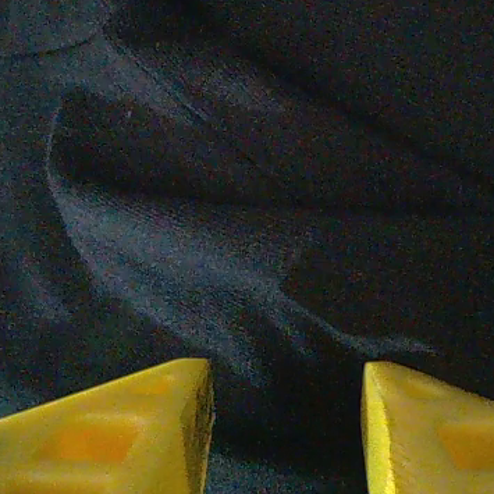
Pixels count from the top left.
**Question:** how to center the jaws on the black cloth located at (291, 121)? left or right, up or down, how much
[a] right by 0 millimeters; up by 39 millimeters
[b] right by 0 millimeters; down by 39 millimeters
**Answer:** [a]

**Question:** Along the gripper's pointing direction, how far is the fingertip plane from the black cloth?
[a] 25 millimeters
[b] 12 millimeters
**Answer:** [a]

